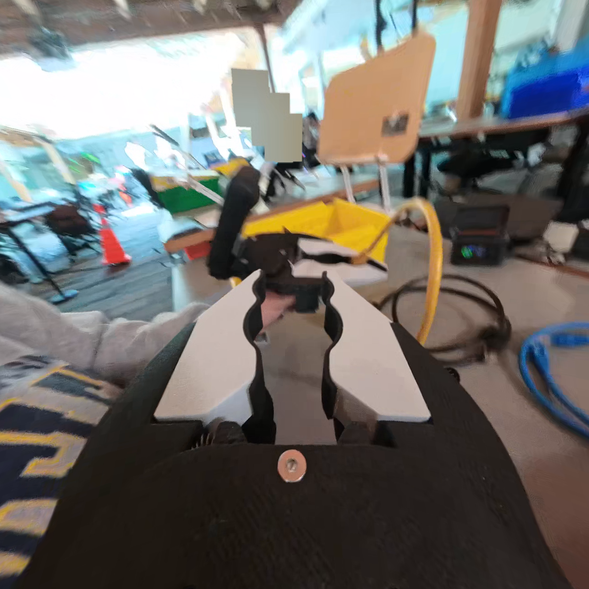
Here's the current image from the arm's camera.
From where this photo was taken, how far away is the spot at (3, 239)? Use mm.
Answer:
approx. 2791mm
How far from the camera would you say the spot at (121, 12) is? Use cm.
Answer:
approx. 398.1cm
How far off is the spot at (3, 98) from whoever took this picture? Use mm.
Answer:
approx. 3803mm
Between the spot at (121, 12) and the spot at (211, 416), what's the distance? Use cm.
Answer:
approx. 662.2cm
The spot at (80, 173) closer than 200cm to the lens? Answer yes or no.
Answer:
no
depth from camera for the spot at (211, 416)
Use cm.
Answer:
approx. 6.4cm
